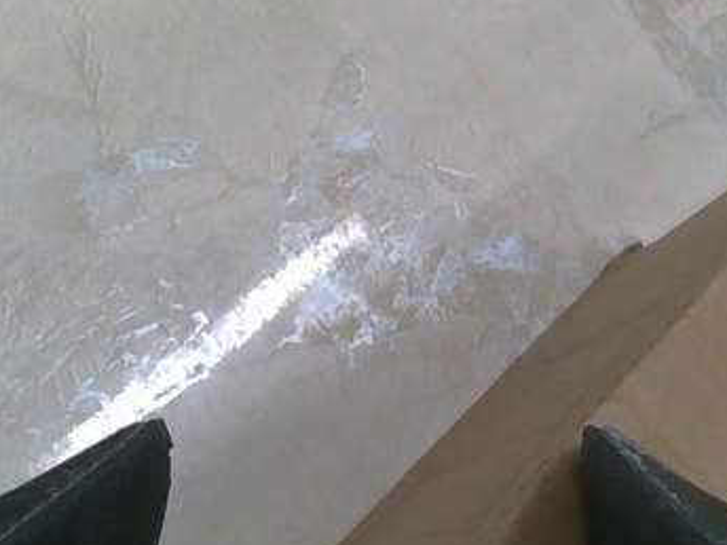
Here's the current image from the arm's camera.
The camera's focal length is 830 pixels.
**Question:** From the camera's viewpoint, is pixel [375, 178] closer in than pixel [624, 339]?
1: No
2: Yes
**Answer:** 1

**Question:** need distance pixel [624, 339] to pixel [231, 273]
1: 5.6 inches
2: 14.1 inches
3: 22.4 inches
4: 8.9 inches
**Answer:** 1

**Question:** Which object lies further away from the lens, pixel [487, 148] or pixel [284, 531]?
1: pixel [284, 531]
2: pixel [487, 148]
**Answer:** 2

